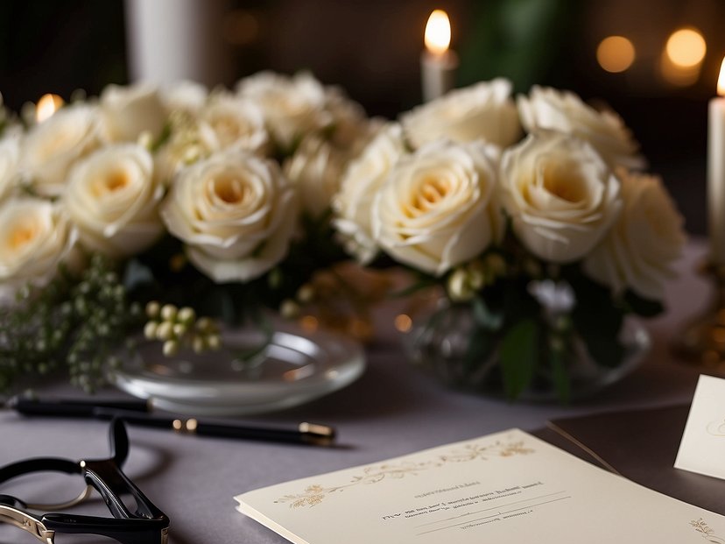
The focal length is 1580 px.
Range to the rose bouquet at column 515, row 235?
Close to 28.0 in.
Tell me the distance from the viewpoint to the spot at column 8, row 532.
23.2 in or so.
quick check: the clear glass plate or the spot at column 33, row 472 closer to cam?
The spot at column 33, row 472, by the look of it.
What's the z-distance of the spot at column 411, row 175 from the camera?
27.0 in, roughly.
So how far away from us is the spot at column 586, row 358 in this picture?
The camera is 29.0 in from the spot at column 586, row 358.
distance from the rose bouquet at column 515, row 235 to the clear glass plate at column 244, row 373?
They're about 5.9 in apart.
